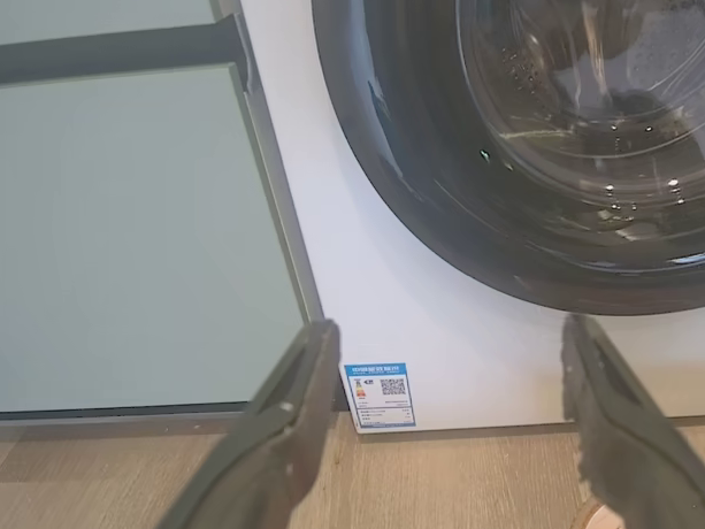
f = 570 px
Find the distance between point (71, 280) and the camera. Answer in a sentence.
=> The range from the camera to point (71, 280) is 0.597 metres.
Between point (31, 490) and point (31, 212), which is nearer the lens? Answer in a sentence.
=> Checking point (31, 212) against point (31, 490), the one with less depth is point (31, 212).
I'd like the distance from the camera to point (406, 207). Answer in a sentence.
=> From the viewpoint of this photo, point (406, 207) is 0.448 metres away.
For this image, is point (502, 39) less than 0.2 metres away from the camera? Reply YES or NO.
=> NO.
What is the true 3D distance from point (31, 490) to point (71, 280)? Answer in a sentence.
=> Point (71, 280) lies at a distance from point (31, 490) of about 0.340 metres.
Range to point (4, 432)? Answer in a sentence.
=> The range from the camera to point (4, 432) is 0.865 metres.
